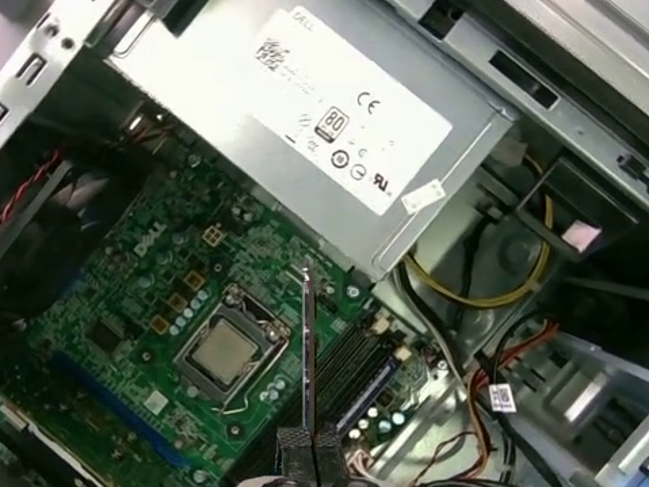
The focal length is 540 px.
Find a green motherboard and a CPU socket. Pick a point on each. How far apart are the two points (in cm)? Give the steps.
Green motherboard: at (161, 362), depth: about 34.9 cm
CPU socket: at (240, 339), depth: about 34.0 cm
Offset in the image plane: about 5.4 cm
Depth offset = 34.9 - 34.0 = 0.9 cm
Distance = sqrt(offset in the image plane^2 + depth offset^2) = sqrt(5.4^2 + 0.9^2) = 5.5 cm
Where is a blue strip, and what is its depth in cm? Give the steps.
Pixel: (65, 364)
Opposite edges: (54, 353), (186, 467)
Apparent size = sqrt((186 - 54)^2 + (467 - 353)^2) = 174 px
Physical size: about 11.4 cm
Distance from the camera = focal length * physical size / apparent size = 540 * 11.4 / 174 = 35.4 cm
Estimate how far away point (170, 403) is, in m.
0.350
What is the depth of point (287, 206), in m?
0.201
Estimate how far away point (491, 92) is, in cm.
19.5
